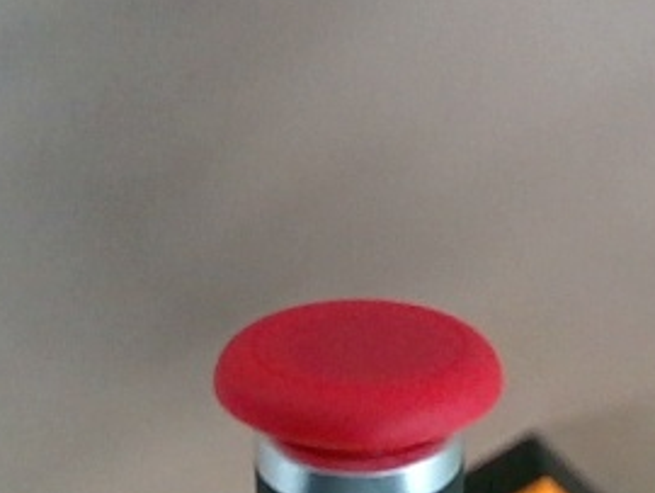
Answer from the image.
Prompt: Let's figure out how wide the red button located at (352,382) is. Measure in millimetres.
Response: 40 mm

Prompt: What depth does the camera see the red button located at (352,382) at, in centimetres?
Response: 12.7 cm

